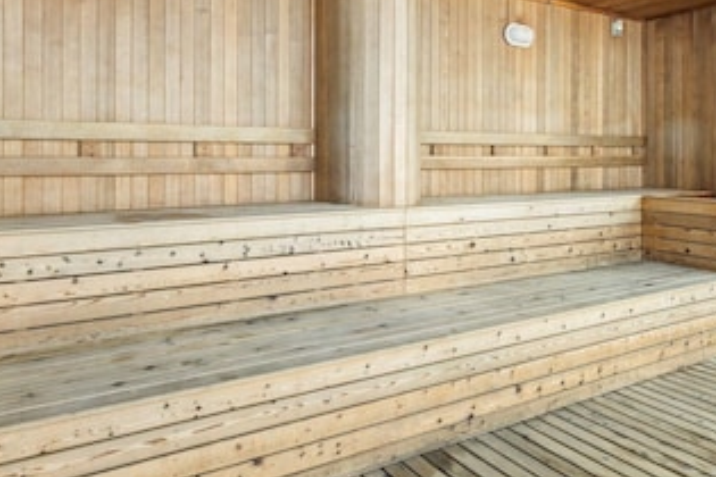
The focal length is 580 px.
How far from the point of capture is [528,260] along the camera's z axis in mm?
4116

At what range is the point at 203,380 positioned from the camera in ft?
7.26

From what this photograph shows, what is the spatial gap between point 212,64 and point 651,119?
4452mm

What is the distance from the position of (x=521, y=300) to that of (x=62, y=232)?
2.45 m

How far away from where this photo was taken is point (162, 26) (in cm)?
337

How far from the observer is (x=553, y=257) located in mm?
4264

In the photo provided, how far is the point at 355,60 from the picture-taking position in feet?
11.6

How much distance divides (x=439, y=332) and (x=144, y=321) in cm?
139

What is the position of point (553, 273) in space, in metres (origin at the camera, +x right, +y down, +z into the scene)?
(1.39, 0.21, 4.22)

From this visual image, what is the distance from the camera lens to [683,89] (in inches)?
213

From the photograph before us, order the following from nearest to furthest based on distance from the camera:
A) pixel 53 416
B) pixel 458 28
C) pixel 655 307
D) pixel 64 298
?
1. pixel 53 416
2. pixel 64 298
3. pixel 655 307
4. pixel 458 28

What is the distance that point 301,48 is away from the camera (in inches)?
152

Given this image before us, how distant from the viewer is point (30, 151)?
122 inches

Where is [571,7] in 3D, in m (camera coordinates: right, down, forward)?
(2.01, -2.20, 5.21)

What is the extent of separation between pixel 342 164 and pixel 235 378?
71.4 inches

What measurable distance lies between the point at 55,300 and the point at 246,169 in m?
1.53

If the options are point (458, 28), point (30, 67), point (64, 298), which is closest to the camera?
point (64, 298)

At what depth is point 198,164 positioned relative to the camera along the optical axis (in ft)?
11.7

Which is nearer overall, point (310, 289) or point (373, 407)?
point (373, 407)

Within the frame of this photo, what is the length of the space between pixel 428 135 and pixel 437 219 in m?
1.10

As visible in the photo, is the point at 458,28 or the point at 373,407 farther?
the point at 458,28

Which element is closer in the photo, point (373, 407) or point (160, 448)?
point (160, 448)

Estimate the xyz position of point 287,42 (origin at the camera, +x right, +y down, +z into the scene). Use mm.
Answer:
(-490, -1374, 3809)
